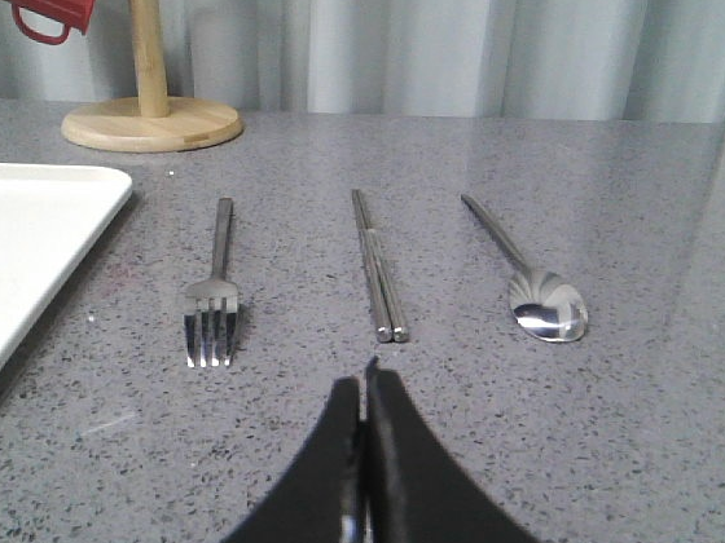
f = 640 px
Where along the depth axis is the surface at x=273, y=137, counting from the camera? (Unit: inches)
22.2 in.
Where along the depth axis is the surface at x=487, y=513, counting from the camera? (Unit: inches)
2.8 in.
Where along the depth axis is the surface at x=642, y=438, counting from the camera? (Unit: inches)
9.5 in.
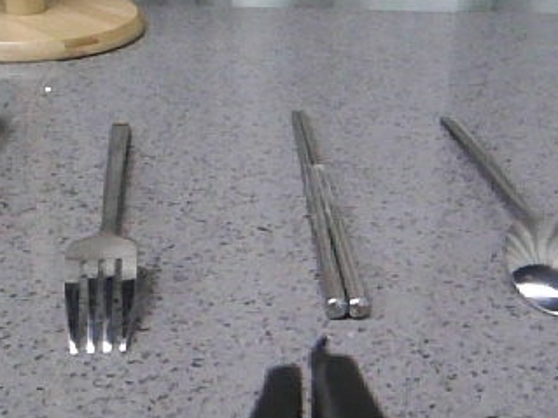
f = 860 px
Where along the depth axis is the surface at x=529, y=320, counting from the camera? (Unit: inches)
11.3 in.
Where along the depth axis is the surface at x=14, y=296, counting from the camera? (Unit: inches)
11.5 in.
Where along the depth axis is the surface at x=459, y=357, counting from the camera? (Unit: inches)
10.6 in.
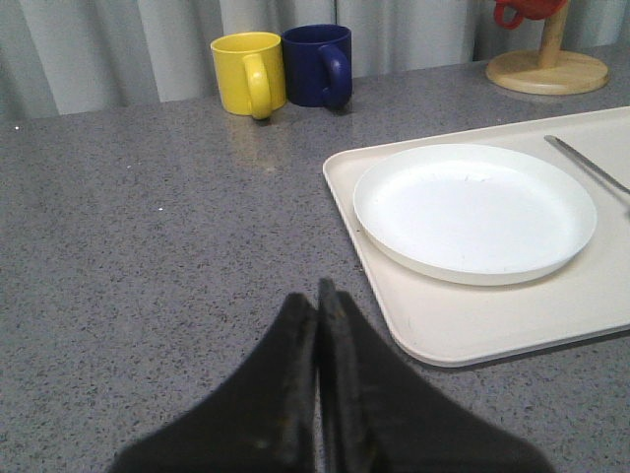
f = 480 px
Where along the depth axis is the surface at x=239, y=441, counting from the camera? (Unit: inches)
2.4 in.
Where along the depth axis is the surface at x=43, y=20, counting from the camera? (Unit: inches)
23.5 in.
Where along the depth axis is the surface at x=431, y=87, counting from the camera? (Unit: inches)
25.9 in.
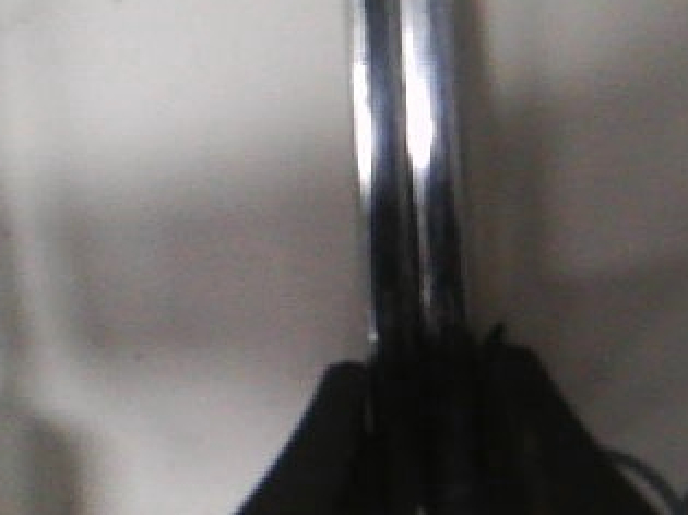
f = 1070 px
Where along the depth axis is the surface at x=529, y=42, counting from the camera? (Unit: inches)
4.4 in.
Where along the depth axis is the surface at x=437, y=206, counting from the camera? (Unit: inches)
4.3 in.
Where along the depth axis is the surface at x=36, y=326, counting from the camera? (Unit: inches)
5.2 in.
